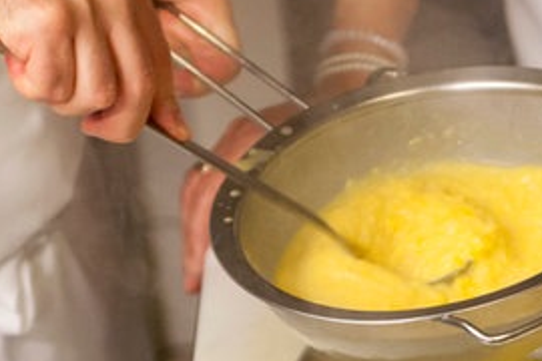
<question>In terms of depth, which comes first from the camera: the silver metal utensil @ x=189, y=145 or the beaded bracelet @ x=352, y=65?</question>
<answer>the silver metal utensil</answer>
